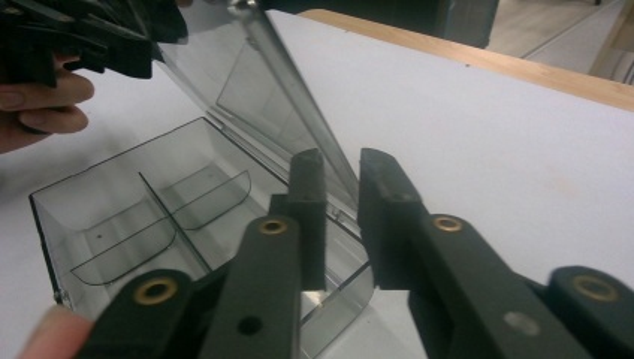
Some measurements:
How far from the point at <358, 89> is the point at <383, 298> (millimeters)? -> Approx. 246 millimeters
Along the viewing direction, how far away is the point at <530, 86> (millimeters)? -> Approx. 336 millimeters
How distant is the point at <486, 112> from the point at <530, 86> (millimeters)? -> Approx. 77 millimeters
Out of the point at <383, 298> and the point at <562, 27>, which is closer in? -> The point at <383, 298>
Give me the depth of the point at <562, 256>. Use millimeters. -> Approx. 189 millimeters
